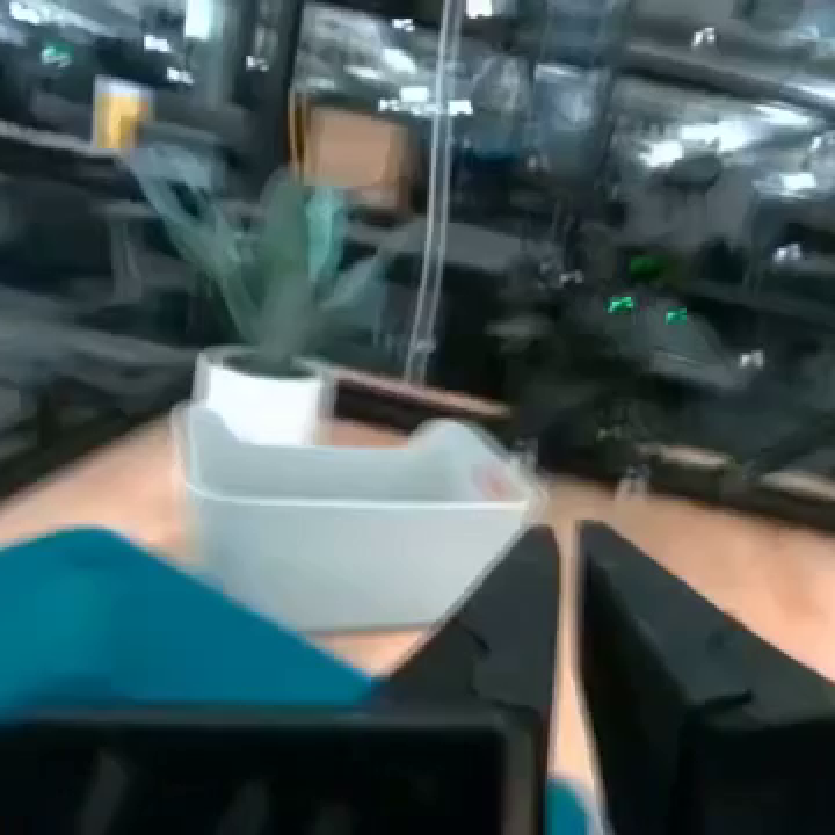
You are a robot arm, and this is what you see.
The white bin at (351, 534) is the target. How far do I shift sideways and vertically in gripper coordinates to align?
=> Left 8 cm, then down 13 cm
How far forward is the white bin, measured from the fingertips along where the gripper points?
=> 25 cm
